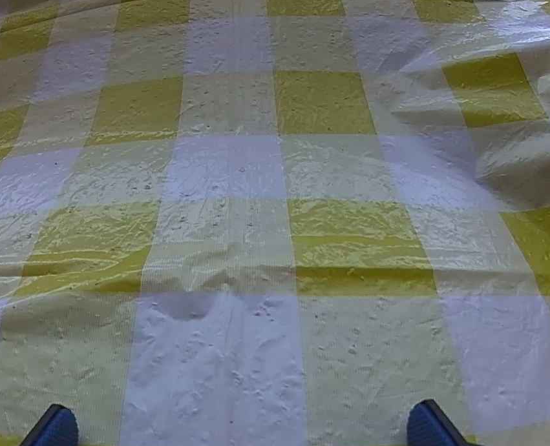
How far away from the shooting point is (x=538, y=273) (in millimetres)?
158

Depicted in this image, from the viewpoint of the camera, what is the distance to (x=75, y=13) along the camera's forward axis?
10.54 inches

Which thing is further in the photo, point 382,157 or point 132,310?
point 382,157

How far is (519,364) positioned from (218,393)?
0.112m

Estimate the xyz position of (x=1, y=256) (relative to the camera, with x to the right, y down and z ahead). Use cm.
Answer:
(-12.3, 1.0, 15.0)

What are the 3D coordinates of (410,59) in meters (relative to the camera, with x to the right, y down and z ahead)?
(0.094, -0.117, 0.251)

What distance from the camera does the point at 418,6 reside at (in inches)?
10.60

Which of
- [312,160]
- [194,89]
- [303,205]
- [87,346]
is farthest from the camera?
[194,89]

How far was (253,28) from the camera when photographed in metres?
0.261

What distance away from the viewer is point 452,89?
0.230 metres

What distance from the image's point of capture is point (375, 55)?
0.254m

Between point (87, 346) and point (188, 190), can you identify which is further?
point (188, 190)

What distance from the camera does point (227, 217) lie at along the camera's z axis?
17.0cm

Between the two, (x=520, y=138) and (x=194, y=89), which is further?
(x=194, y=89)

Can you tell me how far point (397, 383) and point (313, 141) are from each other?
0.457ft

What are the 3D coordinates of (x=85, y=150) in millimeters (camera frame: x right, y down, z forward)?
(-107, -46, 211)

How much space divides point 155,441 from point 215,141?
0.520 feet

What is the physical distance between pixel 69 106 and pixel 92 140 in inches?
1.83

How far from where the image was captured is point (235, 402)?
111 millimetres

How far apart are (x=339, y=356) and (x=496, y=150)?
16.1 cm

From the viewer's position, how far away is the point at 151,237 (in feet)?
0.523

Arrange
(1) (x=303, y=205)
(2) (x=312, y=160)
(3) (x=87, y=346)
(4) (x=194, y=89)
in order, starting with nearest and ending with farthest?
(3) (x=87, y=346) < (1) (x=303, y=205) < (2) (x=312, y=160) < (4) (x=194, y=89)

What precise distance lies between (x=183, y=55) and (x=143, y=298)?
0.186 m
